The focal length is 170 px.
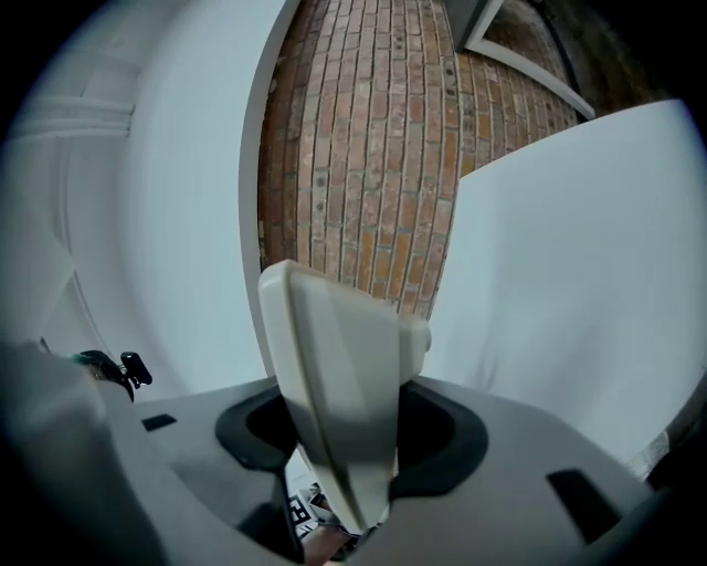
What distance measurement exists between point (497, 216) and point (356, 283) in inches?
18.04

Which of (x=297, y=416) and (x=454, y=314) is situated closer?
(x=297, y=416)

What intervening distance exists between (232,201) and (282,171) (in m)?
0.198

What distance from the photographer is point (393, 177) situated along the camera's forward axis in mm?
450

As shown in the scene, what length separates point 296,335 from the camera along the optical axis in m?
0.061

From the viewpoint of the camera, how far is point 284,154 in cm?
46.2

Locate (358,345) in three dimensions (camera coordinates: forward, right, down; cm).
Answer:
(6.9, 0.2, 2.5)

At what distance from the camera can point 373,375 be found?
7.2cm

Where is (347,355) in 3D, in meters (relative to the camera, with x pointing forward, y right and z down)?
(0.068, -0.002, 0.029)

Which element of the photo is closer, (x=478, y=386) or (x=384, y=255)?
(x=478, y=386)

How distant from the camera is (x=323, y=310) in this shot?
0.212 ft

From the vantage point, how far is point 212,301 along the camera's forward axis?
1.893 feet

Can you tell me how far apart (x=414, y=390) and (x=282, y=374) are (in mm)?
64

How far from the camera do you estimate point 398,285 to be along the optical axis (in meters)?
0.574

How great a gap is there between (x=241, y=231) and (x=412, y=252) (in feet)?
1.826

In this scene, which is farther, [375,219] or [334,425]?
[375,219]

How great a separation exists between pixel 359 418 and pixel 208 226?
69.9 centimetres

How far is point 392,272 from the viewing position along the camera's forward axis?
56.0 centimetres

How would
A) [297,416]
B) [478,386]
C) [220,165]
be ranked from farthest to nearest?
1. [220,165]
2. [478,386]
3. [297,416]

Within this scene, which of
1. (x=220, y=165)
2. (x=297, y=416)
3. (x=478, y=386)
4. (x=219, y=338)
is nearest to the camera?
(x=297, y=416)

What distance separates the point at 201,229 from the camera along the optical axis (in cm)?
46.6

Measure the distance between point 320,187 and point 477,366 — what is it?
651 mm

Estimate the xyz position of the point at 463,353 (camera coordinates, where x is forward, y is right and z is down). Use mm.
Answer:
(351, 271, 164)
